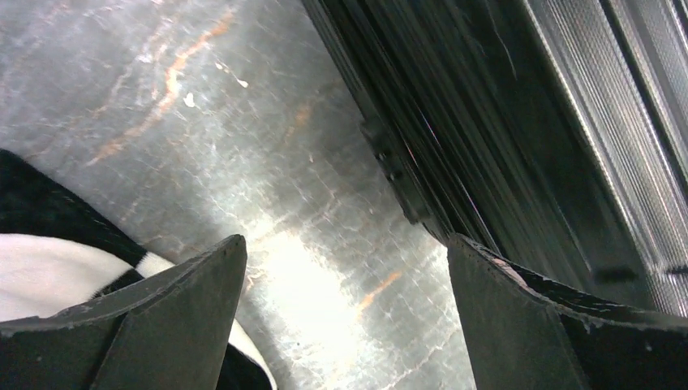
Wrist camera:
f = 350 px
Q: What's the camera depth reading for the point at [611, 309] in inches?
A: 2.8
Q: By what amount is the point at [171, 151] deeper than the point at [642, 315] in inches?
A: 9.2
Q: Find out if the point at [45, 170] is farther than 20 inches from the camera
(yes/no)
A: No.
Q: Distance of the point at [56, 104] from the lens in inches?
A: 11.3
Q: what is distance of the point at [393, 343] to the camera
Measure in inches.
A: 13.2
